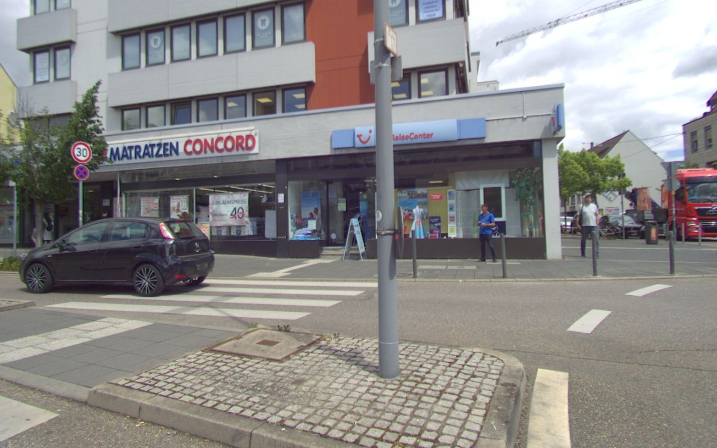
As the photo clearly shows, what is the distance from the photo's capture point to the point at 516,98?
543 inches

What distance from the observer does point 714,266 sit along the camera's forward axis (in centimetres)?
1191

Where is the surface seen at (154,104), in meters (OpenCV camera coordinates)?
(-9.65, -5.46, 20.92)

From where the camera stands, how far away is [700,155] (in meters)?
46.7

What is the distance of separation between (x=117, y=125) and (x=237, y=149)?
941cm

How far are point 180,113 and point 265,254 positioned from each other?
11.5 meters

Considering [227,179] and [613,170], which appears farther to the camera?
[613,170]

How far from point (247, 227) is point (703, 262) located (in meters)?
14.0

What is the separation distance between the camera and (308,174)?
51.8 feet

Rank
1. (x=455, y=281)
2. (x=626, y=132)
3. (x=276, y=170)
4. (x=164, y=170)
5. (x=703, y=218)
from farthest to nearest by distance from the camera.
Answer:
(x=626, y=132)
(x=703, y=218)
(x=164, y=170)
(x=276, y=170)
(x=455, y=281)

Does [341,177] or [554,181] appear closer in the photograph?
[554,181]

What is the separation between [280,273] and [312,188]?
24.6ft

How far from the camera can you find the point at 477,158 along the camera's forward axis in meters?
14.5

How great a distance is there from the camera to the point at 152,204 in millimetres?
17672

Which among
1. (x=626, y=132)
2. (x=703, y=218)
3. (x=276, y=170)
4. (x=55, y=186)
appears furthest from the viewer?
(x=626, y=132)

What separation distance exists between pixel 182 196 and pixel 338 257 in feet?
30.2

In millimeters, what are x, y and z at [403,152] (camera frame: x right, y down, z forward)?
(1502, -2325, 15212)

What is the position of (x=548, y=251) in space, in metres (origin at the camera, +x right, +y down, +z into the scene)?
(5.53, 0.76, 13.77)

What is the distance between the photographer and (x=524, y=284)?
9.06 m

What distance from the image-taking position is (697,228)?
24817mm

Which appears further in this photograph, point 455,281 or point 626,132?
point 626,132

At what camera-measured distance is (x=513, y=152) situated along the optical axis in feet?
48.7

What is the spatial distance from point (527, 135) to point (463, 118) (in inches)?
75.2
